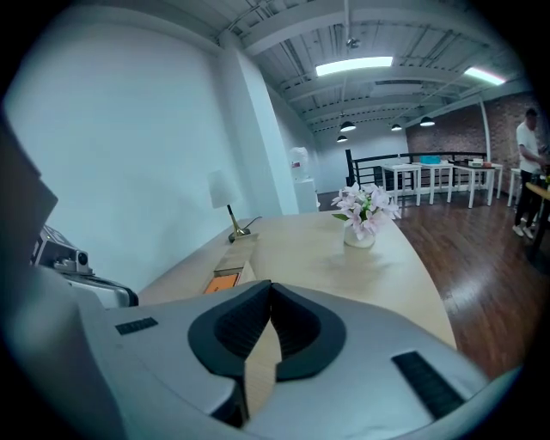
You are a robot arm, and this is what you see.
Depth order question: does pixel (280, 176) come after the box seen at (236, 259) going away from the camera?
yes

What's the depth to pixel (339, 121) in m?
About 4.025 m from the camera.

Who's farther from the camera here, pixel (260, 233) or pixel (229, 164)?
It would be pixel (229, 164).

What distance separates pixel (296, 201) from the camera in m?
Somewhere near 1.754 m.

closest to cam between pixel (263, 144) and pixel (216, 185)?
Closer: pixel (216, 185)

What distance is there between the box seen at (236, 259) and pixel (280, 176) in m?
Roughly 1.078 m in a straight line.

